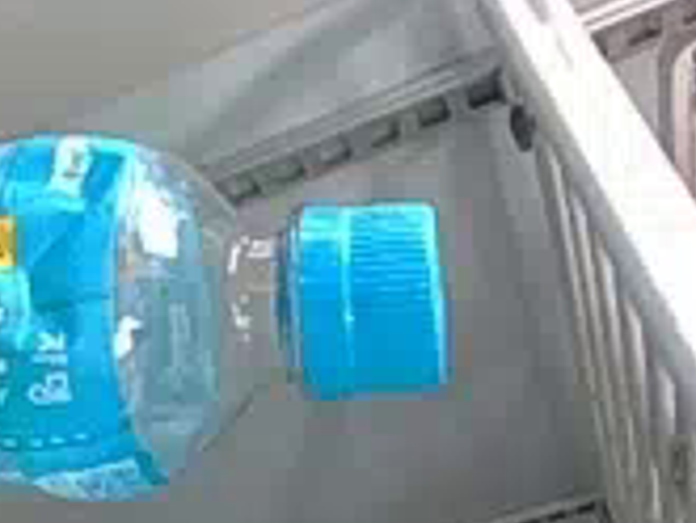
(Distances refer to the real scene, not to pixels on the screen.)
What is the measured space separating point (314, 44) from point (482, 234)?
0.095 metres

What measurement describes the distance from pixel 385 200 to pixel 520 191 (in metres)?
0.042

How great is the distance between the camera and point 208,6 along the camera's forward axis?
225 mm

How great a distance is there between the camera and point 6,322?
10.9 centimetres

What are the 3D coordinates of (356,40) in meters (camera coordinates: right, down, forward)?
(0.001, -0.056, 0.242)

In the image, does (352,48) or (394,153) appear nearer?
(352,48)

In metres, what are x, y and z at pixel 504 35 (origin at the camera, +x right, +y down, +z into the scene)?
(0.030, -0.046, 0.197)

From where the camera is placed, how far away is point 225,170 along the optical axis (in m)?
0.261

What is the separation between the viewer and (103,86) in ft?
0.769

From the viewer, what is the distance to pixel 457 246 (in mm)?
307

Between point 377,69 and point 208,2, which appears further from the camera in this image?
point 377,69

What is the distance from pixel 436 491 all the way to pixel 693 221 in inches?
11.71

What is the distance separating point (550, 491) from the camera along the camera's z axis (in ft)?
1.476

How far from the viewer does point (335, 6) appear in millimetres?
233

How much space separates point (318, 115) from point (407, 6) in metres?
0.037

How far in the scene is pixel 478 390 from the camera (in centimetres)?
37.4

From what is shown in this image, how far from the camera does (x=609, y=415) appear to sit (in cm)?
31.2

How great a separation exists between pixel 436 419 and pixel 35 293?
0.292 m

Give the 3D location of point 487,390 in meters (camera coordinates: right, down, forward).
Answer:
(0.053, 0.052, 0.375)
